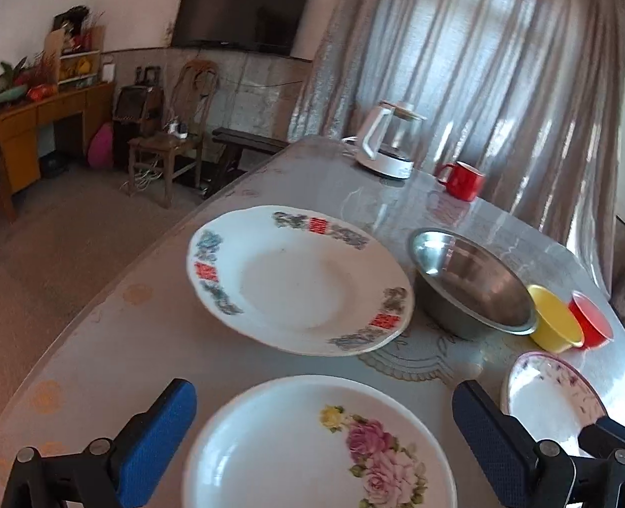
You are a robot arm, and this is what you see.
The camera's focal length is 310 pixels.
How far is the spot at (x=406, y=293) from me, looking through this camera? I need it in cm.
26.2 centimetres
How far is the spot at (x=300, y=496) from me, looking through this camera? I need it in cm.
13.2 centimetres
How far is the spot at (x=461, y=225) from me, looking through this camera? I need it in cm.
56.2 centimetres
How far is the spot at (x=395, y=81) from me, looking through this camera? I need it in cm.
159.0 centimetres
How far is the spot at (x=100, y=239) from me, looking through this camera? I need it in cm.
144.0 centimetres
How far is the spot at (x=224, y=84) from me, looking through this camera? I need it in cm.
189.2 centimetres
